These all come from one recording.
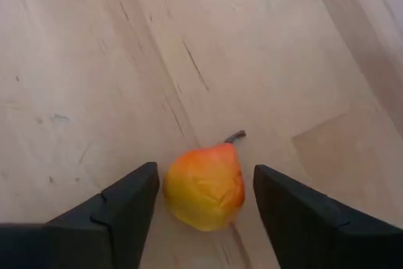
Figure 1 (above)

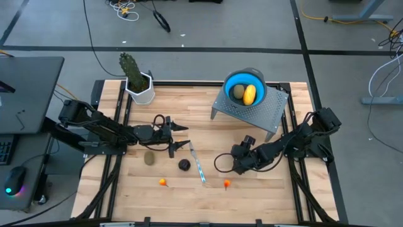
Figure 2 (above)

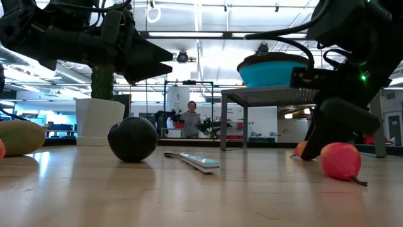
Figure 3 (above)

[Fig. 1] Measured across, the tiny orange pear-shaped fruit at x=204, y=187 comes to 3.0 cm.
